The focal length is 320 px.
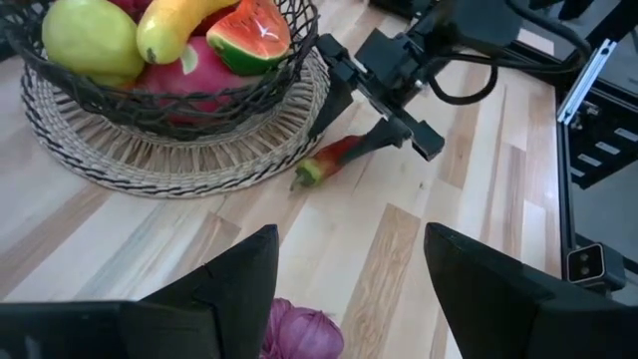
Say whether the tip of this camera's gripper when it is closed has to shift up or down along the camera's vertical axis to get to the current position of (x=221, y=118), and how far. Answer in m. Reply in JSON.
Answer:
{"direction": "up", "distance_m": 0.083}

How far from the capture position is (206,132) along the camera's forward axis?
0.332 m

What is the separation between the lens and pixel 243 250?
0.084 metres

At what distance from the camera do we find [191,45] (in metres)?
0.300

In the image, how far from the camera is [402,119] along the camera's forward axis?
13.52 inches

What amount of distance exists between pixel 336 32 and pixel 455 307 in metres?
0.570

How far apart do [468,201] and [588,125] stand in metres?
0.459

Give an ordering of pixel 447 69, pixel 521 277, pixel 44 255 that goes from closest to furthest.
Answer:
pixel 521 277, pixel 44 255, pixel 447 69

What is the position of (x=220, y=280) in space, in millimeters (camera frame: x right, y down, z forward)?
(-21, 20, 67)

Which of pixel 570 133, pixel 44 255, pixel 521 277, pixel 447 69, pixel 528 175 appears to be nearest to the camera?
pixel 521 277

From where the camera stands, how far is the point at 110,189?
0.328 m

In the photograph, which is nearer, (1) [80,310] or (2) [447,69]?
(1) [80,310]

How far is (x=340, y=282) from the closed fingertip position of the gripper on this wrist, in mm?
233

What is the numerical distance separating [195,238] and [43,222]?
0.137m

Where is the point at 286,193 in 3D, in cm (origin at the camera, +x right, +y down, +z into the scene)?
(-4.1, 1.2, 37.1)

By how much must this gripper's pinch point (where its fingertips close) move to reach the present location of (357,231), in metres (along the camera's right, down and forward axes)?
(0.030, 0.036, 0.255)

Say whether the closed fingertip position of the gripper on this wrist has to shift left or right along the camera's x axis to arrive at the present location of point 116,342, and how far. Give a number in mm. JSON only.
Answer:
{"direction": "left", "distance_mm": 34}

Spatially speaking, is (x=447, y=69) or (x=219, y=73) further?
(x=447, y=69)

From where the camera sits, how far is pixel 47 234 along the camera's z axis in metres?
0.292

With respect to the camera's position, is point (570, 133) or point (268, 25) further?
point (570, 133)

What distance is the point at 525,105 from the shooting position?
57.8 cm

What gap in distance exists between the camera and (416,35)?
0.321 metres

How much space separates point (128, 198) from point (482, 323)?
34.6cm

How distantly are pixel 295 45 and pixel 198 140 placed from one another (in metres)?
0.157

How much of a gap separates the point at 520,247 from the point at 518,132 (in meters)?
0.224

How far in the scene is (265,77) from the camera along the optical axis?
32.6 centimetres

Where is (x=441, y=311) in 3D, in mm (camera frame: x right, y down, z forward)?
(124, 134, 334)
